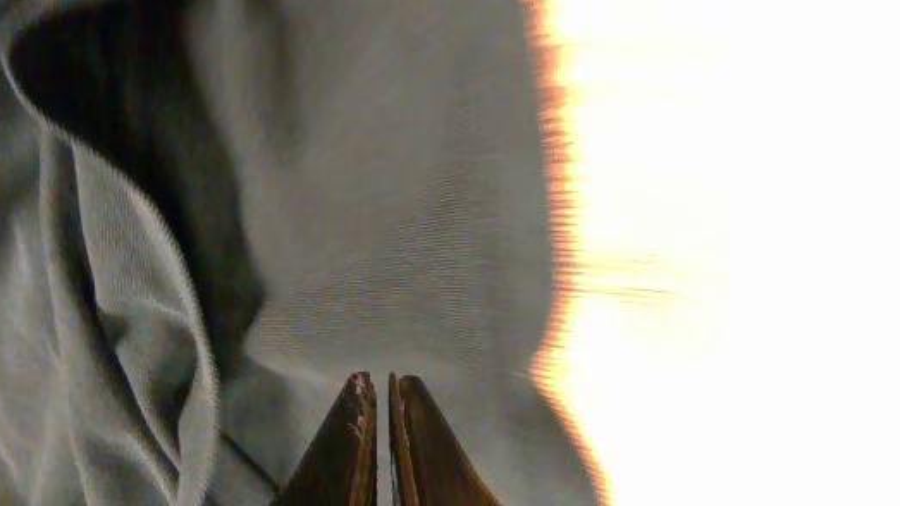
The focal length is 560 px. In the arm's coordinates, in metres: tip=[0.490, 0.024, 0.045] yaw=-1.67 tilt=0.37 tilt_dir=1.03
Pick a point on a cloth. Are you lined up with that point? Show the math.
Cloth: pixel (363, 145)
Going straight down, the gripper lands at: (459, 283)
Gap right in the picture ≈ -0.026 m
Gap up in the picture ≈ 0.033 m
Picture right, in the arm's axes = (cos(yaw), sin(yaw)) = (cos(-1.67), sin(-1.67)) = (-0.099, -0.995)
Picture up, in the arm's axes = (-sin(yaw), cos(yaw)) = (0.995, -0.099)
Move = gap right × picture right + gap up × picture up = -0.026 × (-0.099, -0.995) + 0.033 × (0.995, -0.099) = (0.035, 0.023) m
Target = tip + move = (0.490, 0.024) + (0.035, 0.023) = (0.525, 0.047) m
Length of the move = √(0.035² + 0.023²) = 0.042 m
Lined up (within 0.02 m)? 0.042 ≥ 0.02, so no
